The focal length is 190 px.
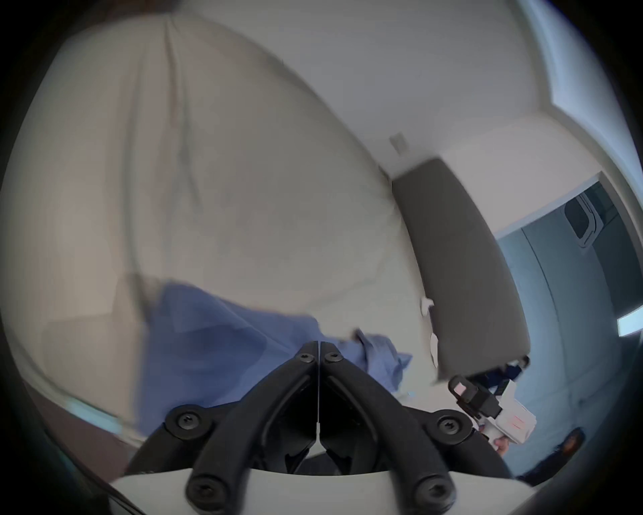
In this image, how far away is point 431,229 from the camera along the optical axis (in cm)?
109.2

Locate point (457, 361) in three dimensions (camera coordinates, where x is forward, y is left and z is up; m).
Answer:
(0.691, -0.669, -0.505)

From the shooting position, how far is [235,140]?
29.3cm

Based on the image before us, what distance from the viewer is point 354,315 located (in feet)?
1.250

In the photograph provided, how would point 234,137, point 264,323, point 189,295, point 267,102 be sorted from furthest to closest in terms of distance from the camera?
point 267,102 > point 234,137 > point 264,323 > point 189,295

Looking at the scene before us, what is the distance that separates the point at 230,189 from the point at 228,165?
0.169 ft

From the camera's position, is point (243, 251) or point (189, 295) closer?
point (189, 295)

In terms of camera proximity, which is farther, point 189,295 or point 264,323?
point 264,323

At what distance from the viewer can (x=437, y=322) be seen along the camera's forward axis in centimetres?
85.5

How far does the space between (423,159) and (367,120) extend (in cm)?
58.5

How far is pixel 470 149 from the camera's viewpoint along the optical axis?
1091 mm

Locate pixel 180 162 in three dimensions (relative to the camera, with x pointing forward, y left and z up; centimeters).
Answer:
(19.2, 19.3, 13.1)

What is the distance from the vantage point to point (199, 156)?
8.70 inches

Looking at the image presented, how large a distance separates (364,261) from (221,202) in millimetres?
398

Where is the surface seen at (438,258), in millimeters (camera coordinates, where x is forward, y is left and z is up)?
(995, -689, 3)

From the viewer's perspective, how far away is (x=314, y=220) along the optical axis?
399 millimetres

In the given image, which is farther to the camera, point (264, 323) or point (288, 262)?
point (288, 262)

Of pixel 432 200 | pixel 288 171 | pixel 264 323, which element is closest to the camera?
pixel 264 323

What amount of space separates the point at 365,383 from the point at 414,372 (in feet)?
2.100

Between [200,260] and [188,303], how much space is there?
0.052m

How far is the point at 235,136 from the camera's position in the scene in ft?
0.974

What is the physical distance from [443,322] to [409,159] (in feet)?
4.088

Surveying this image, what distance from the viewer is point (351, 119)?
1.089 metres
